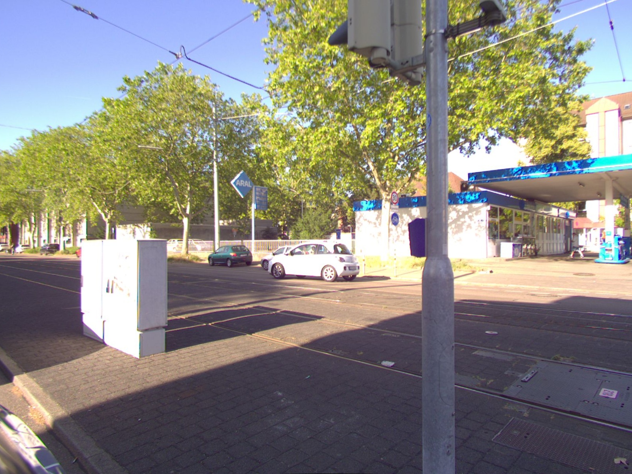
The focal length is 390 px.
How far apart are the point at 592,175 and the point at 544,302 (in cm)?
1510

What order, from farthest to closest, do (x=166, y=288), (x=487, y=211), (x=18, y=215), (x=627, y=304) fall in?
(x=18, y=215) > (x=487, y=211) > (x=627, y=304) > (x=166, y=288)

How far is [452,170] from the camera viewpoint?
185 centimetres

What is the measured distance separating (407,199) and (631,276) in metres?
13.4

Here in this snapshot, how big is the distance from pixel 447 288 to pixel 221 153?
25.7m

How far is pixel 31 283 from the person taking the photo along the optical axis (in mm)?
14871

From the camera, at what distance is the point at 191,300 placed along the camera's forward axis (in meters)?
9.62

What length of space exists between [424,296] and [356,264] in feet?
14.2

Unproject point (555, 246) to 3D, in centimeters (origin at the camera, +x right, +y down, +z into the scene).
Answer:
(2156, 86, 3451)

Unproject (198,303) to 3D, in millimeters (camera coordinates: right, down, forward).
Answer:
(-2708, 1503, 9283)

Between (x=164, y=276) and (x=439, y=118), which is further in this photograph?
(x=164, y=276)

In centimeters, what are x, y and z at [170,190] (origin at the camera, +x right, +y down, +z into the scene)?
(-1188, -375, 3290)

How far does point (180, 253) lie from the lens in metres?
38.8

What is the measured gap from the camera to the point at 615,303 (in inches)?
338

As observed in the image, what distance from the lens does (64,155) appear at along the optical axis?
3799cm

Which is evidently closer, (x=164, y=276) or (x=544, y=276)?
(x=164, y=276)

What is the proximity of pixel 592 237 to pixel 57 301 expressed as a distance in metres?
54.1

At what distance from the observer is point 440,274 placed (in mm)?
17480

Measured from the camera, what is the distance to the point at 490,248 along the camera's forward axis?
22.8 m

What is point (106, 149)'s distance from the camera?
32.5m

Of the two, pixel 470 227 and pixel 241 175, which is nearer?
pixel 470 227

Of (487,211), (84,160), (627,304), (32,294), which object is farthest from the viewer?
(84,160)

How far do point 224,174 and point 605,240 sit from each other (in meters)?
44.3
